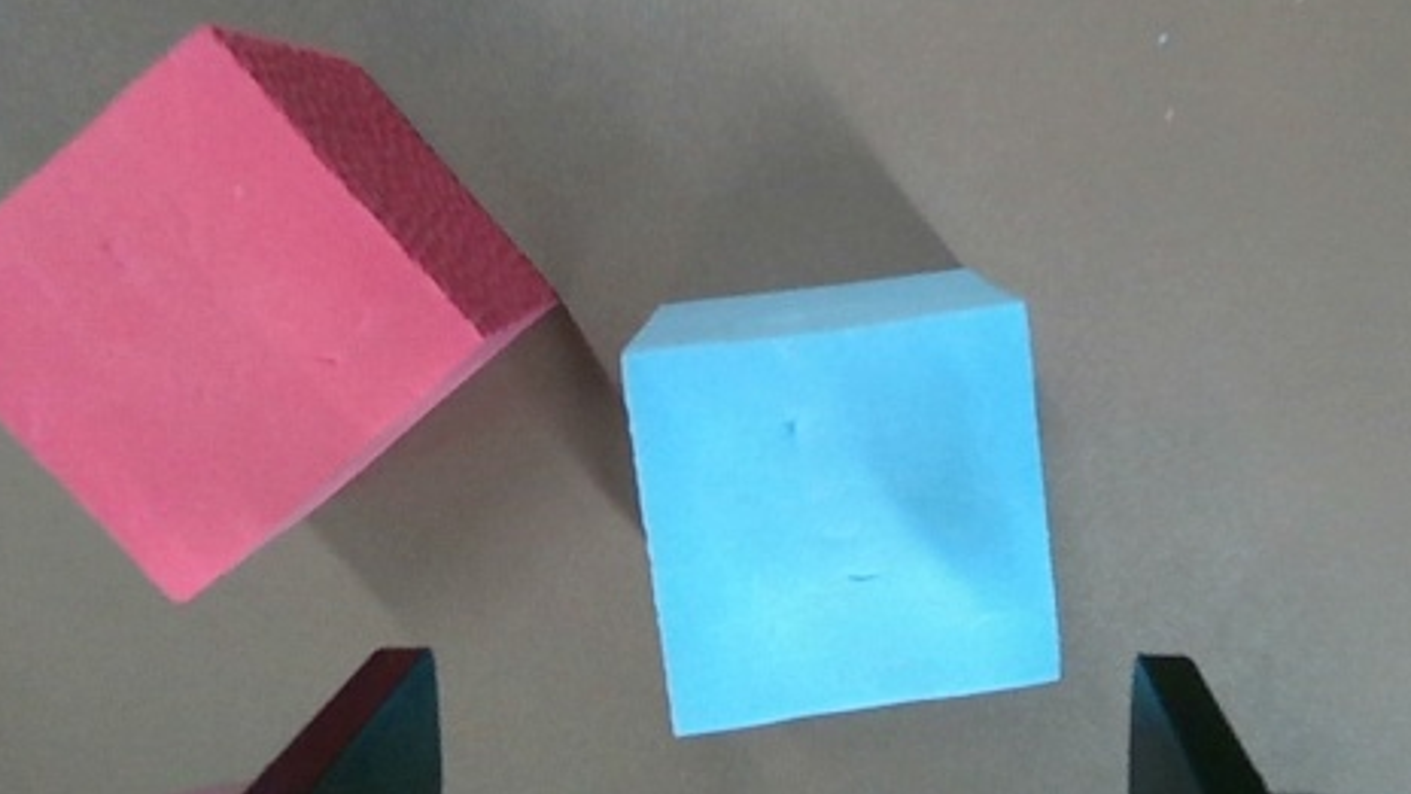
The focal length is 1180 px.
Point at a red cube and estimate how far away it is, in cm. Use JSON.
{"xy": [211, 308], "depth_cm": 17.0}
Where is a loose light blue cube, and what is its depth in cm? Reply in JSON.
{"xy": [843, 506], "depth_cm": 17.7}
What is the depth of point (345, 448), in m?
0.173
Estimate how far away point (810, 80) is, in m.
0.231
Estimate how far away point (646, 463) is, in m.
0.175
